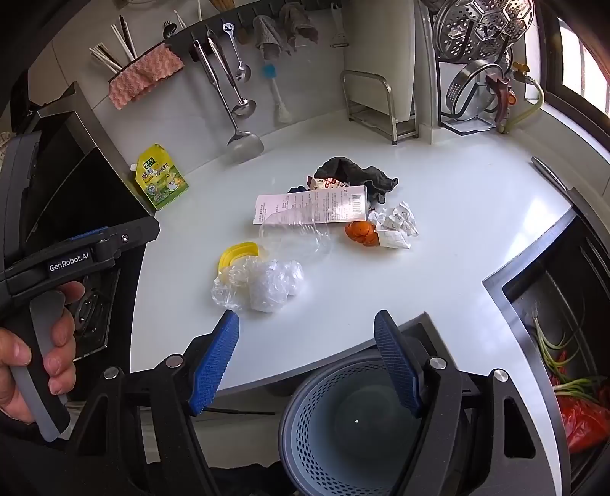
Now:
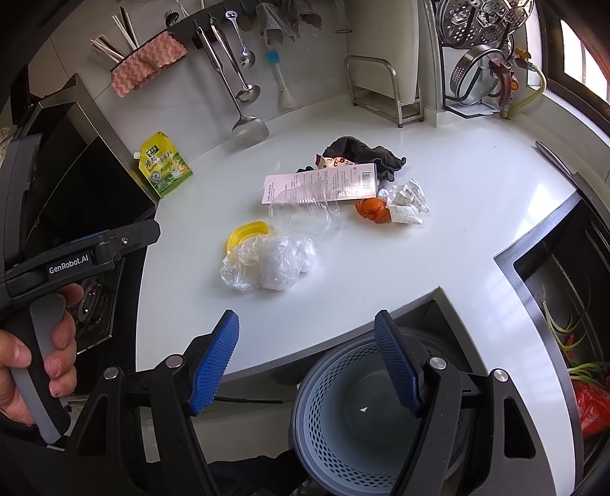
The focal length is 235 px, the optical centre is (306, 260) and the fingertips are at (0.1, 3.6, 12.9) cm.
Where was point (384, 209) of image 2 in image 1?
[372, 233]
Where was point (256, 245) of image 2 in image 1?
[246, 267]
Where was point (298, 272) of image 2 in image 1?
[286, 295]
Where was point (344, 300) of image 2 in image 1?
[330, 324]
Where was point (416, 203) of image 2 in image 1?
[405, 227]
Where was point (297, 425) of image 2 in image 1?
[284, 439]
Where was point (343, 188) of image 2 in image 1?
[333, 210]
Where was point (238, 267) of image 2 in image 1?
[228, 288]
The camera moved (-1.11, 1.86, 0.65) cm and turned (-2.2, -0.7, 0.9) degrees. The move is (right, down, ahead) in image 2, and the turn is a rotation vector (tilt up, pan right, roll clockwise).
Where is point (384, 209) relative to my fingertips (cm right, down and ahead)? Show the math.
In image 1: (372, 233)
Lens distortion: too large to triangulate
Estimated depth ≈ 29.7 cm
Right of the camera ≈ 10.4 cm
Down from the camera ≈ -6.8 cm
Offset = (right, down, depth) - fingertips = (10.4, -6.8, 29.7) - (0.1, 3.6, 12.9) = (10.3, -10.4, 16.8) cm
Would the fingertips close on that exact spot? no
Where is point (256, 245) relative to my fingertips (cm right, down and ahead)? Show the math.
In image 1: (246, 267)
Lens distortion: small
With the camera's turn undone = (246, 267) rotated by (2.2, 0.7, -0.9) degrees = (249, 259)
Shift in y = 259 - 245 = 14 px
Pixels from centre = 259 - 260 = -1 px
Depth = (focal length × move down - pixels from centre × move ahead) / shift = (235 × 1.86 - (-1) × 0.65) / 14 = (437.1 - (-0.65)) / 14 = 437.75 / 14 = 31.3 cm
Right of the camera ≈ -6.9 cm
Down from the camera ≈ -1.9 cm
Offset = (right, down, depth) - fingertips = (-6.9, -1.9, 31.3) - (0.1, 3.6, 12.9) = (-7.0, -5.5, 18.4) cm
Would the fingertips close on that exact spot? no
